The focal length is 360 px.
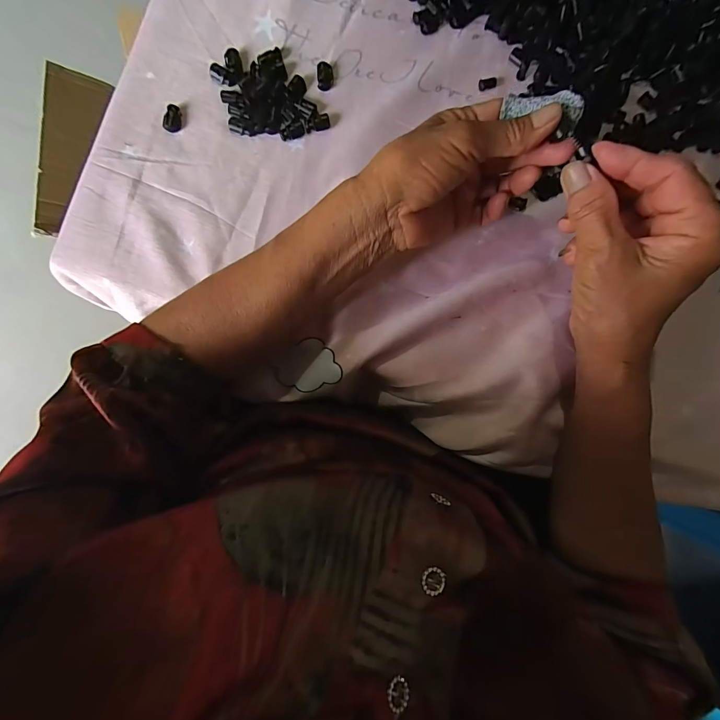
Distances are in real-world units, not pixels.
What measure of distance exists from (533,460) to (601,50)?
0.346 metres

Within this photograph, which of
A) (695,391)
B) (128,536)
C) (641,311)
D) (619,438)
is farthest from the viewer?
(695,391)

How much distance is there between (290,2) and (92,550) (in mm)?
429

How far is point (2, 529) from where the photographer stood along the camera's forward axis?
152 millimetres

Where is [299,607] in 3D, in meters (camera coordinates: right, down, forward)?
(-0.025, 0.104, 0.152)

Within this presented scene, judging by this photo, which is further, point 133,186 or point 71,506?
point 133,186

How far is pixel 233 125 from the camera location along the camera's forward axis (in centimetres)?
30.6

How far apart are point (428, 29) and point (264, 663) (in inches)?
17.63

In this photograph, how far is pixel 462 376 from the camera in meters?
0.288

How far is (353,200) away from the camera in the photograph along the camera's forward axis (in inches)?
8.60

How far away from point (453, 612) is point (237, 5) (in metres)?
0.479

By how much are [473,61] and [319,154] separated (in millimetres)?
157

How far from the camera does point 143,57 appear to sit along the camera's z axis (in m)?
0.318

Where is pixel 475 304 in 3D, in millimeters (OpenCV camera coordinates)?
(92, -44, 287)

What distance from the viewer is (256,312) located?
236 mm

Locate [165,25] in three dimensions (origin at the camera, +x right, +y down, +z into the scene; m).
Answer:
(-0.171, -0.295, 0.318)

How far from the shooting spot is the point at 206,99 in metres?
0.312

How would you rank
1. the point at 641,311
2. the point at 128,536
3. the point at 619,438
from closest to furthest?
the point at 128,536, the point at 641,311, the point at 619,438

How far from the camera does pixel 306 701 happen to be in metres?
0.140

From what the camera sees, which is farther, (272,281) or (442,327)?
(442,327)

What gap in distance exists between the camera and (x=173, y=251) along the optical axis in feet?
0.985

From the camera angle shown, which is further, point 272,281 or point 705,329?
point 705,329

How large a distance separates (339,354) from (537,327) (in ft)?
0.523
